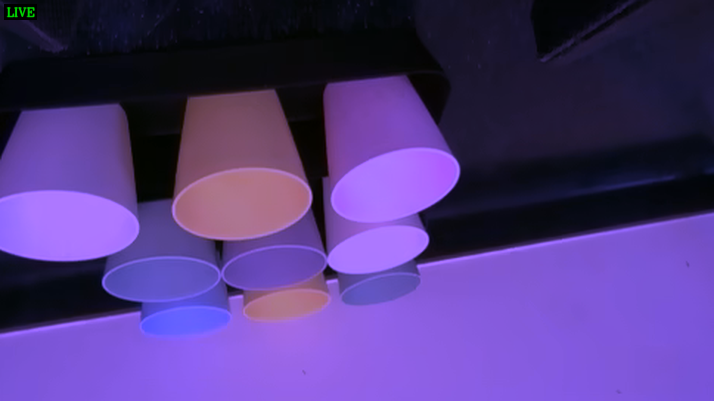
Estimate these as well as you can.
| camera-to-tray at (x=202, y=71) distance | 10.4 inches. |
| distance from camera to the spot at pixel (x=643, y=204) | 23.2 inches. |
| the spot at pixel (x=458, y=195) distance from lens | 20.6 inches. |
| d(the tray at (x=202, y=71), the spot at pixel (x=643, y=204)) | 21.5 inches. |
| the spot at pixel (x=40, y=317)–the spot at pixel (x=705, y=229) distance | 29.4 inches. |
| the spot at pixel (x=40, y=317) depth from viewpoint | 18.0 inches. |
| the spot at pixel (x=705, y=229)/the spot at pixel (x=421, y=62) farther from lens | The spot at pixel (x=705, y=229). |
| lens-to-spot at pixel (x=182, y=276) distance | 14.5 inches. |
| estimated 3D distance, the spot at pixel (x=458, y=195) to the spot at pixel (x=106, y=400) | 15.9 inches. |
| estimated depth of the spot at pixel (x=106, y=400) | 17.5 inches. |
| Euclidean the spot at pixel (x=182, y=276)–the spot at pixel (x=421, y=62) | 9.5 inches. |
